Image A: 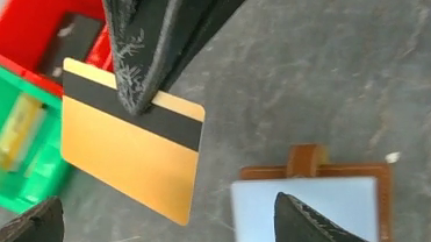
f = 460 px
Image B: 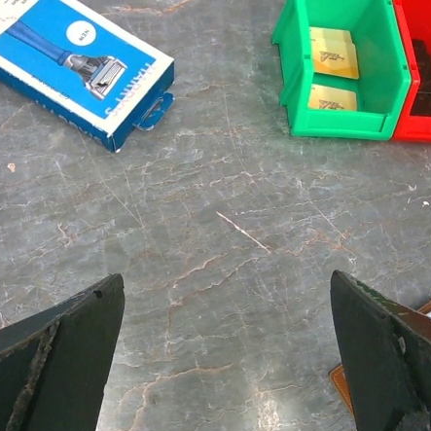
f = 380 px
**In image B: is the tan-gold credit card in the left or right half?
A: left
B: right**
B: right

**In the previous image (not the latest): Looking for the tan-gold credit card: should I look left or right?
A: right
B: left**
B: left

